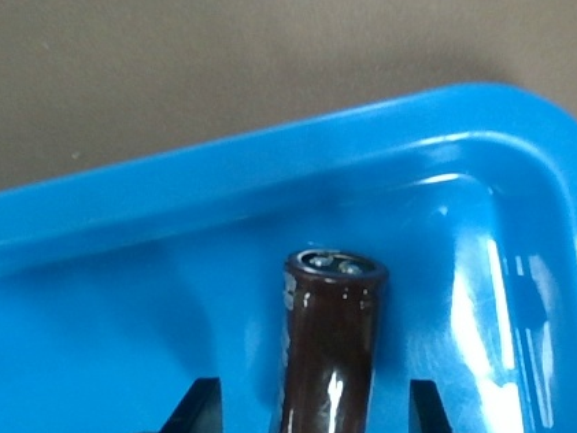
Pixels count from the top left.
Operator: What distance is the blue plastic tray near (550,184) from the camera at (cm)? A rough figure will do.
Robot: 13
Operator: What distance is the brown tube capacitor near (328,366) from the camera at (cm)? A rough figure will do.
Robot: 14
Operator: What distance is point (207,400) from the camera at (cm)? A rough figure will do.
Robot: 15
